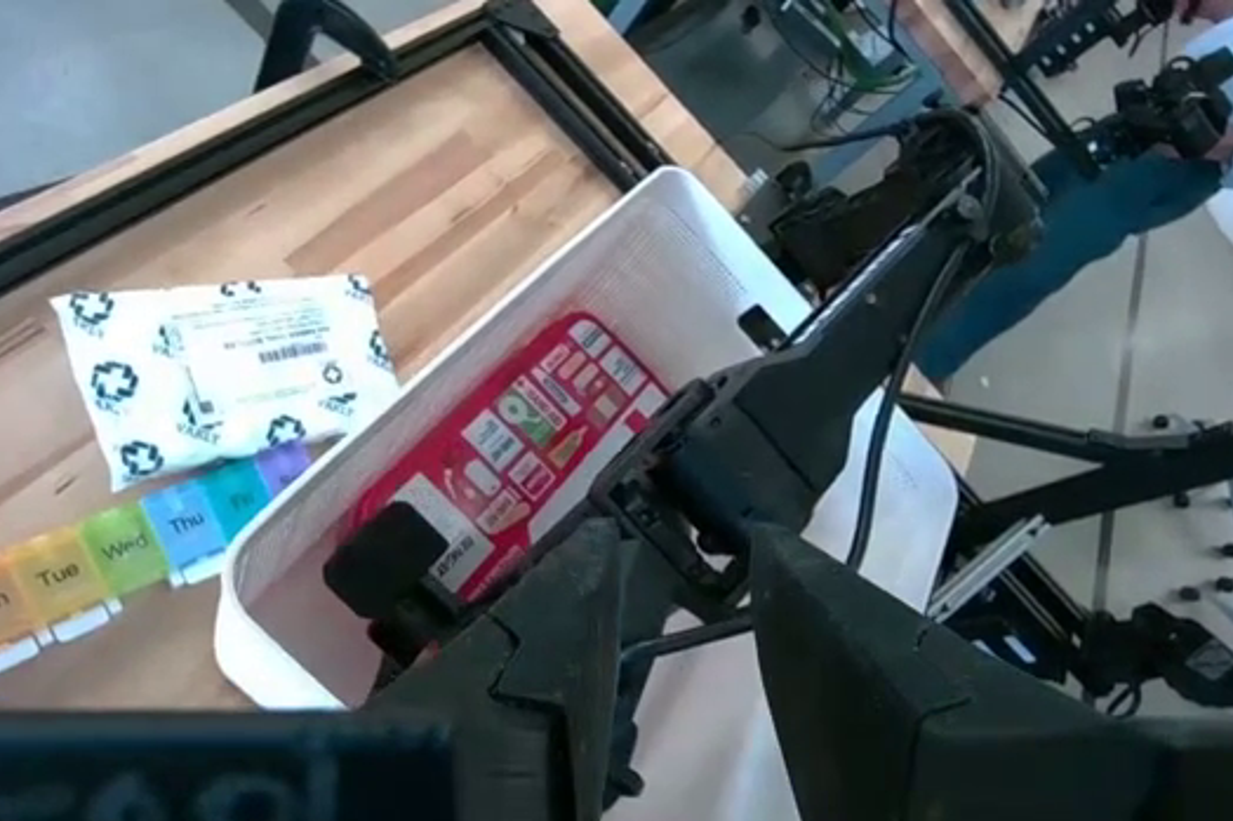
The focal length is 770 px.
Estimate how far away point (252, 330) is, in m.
0.470
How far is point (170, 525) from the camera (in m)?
0.429
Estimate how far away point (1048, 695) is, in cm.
6.2
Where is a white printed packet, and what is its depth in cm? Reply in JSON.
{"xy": [231, 368], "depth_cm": 45.7}
